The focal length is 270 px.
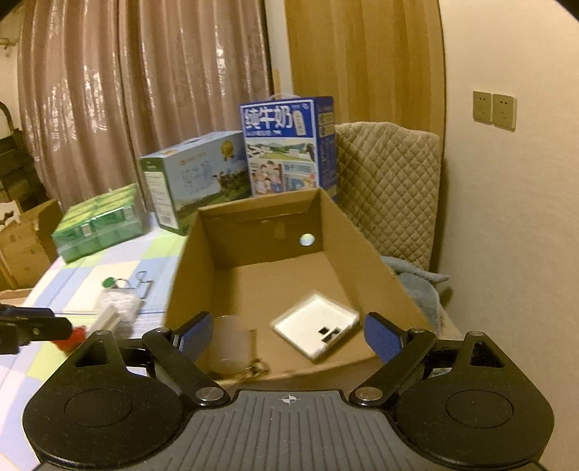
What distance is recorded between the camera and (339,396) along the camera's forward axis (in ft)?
0.180

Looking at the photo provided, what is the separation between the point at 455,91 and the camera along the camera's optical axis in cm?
61.4

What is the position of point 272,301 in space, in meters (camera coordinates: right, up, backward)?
(-0.026, -0.079, -0.414)

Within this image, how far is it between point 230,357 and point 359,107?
2.318 ft

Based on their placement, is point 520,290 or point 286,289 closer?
point 286,289

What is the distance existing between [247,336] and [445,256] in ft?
2.674

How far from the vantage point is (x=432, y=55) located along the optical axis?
0.589 meters

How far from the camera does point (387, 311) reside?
256mm

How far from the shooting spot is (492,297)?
0.627 metres

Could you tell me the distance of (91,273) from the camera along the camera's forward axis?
1.718ft

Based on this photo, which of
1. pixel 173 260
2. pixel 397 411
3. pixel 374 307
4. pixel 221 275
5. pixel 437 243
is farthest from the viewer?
pixel 437 243

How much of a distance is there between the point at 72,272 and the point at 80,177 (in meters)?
1.343

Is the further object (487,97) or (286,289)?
(487,97)

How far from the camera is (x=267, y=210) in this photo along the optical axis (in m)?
0.448

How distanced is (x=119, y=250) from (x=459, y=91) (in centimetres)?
106.8

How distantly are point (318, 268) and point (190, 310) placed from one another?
9.69 inches

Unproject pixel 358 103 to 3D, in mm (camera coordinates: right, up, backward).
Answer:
(198, 418, -671)

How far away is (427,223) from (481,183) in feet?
0.751

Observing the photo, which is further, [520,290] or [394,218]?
[394,218]

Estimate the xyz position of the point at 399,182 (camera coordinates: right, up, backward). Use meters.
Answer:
(0.325, 0.202, -0.736)

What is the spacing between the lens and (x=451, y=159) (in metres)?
0.741

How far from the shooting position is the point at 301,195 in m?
0.446

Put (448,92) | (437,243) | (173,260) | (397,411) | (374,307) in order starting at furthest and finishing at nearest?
(437,243) > (448,92) > (173,260) > (374,307) > (397,411)
